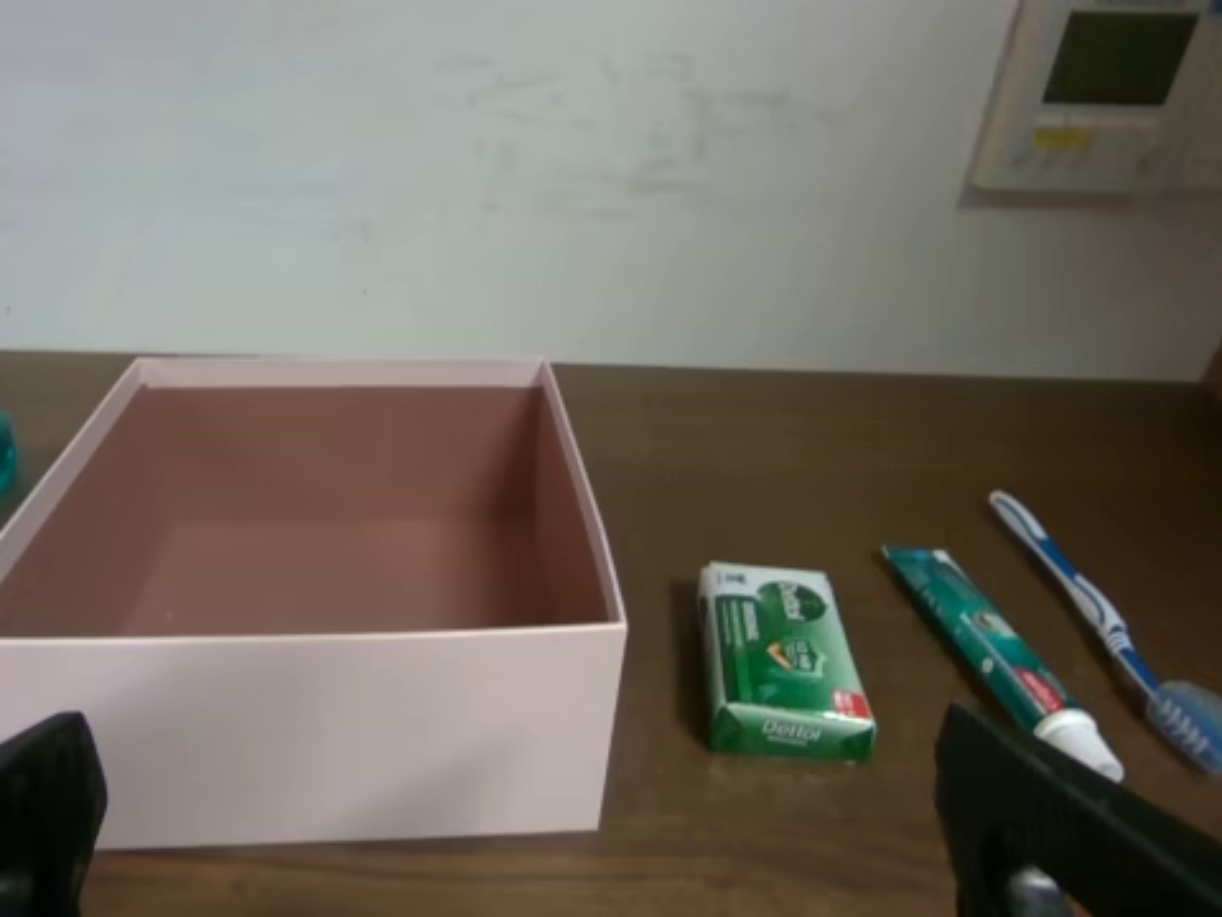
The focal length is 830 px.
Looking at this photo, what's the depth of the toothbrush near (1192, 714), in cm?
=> 31 centimetres
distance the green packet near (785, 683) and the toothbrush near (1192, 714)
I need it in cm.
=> 16 centimetres
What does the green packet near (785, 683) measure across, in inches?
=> 2 inches
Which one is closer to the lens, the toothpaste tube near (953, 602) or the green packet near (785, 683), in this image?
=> the green packet
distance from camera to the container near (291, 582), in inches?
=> 15 inches
